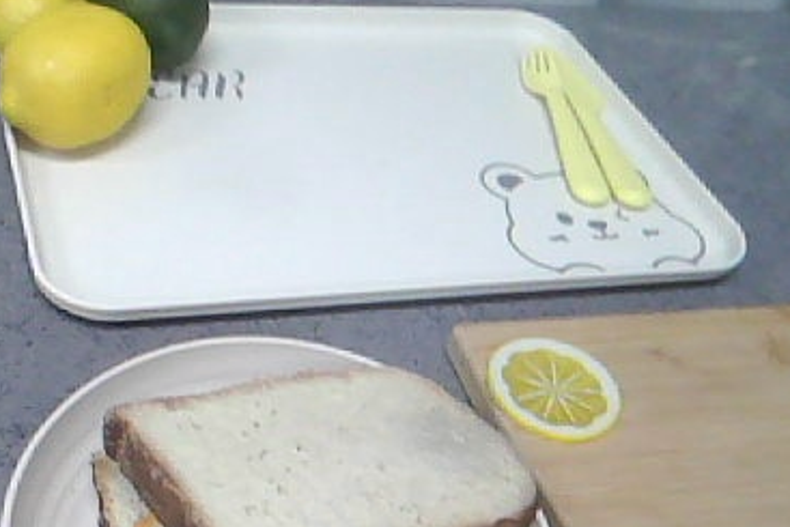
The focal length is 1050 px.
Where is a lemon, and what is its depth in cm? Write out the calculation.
Location: (547, 383)
Endpoints: (489, 367), (618, 410)
Apparent size = √((618 − 489)² + (410 − 367)²) = 136 px
Physical size ≈ 6.1 cm
Distance from the camera = focal length × physical size ÷ apparent size = 1050 × 6.1 ÷ 136 = 47.1 cm
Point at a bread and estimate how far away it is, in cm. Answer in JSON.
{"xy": [321, 491], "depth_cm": 35.4}
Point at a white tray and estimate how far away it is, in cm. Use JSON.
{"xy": [341, 153], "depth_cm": 59.8}
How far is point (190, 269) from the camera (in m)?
0.50
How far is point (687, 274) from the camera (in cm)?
55.7
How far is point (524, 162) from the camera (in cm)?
61.8
